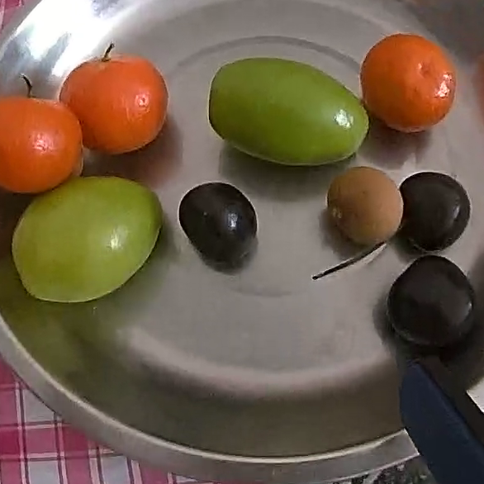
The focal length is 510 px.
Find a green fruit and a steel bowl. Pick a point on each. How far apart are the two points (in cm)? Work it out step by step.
Green fruit: pixel (278, 110), depth ≈ 16.4 cm
Steel bowl: pixel (260, 374), depth ≈ 16.1 cm
Difference across the image ≈ 8.8 cm
Depth difference = 16.4 - 16.1 = 0.3 cm
Straight-line distance = √(difference across the image² + depth difference²) = √(8.8² + 0.3²) = 8.8 cm
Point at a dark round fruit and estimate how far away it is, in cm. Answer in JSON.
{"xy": [434, 199], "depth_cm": 15.7}
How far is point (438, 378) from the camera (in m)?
0.090
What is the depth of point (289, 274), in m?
0.174
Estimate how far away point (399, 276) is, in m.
0.154
